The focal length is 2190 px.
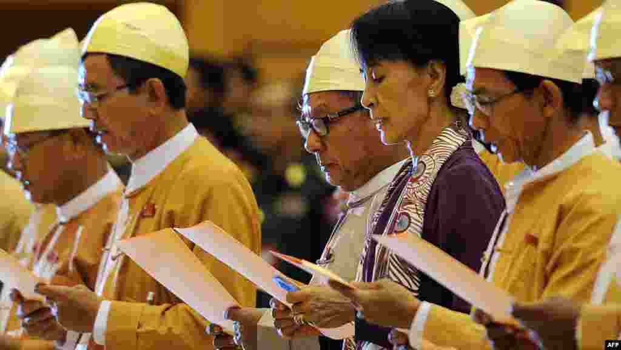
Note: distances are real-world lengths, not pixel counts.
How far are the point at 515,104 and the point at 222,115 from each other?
9254 millimetres

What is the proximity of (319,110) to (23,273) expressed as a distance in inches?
43.8

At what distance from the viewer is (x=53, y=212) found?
951cm

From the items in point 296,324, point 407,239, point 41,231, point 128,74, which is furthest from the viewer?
point 41,231

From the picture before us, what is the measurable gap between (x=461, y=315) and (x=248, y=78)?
10824mm

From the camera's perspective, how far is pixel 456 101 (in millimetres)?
5469

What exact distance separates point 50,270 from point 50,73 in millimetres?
861

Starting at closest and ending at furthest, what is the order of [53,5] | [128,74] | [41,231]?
[128,74], [41,231], [53,5]

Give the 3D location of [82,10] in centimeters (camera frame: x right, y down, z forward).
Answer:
(-194, -140, 1864)

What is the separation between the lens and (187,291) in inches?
232

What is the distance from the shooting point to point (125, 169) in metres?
12.9

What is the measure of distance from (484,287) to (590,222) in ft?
0.99

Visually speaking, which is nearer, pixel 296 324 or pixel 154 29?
pixel 296 324

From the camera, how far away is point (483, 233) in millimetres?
5003

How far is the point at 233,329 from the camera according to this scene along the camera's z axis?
5.99 meters

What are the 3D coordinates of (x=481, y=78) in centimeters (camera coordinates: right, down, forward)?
(38, -21, 481)

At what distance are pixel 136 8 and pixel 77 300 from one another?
1.42 m

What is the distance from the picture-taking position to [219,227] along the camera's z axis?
5.96 m

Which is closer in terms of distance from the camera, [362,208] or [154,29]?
[362,208]

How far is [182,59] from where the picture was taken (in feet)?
24.4

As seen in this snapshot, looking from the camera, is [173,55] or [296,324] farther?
[173,55]

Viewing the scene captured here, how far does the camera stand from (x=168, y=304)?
6.61 m

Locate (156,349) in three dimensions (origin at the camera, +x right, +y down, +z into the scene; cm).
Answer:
(-46, 52, 655)
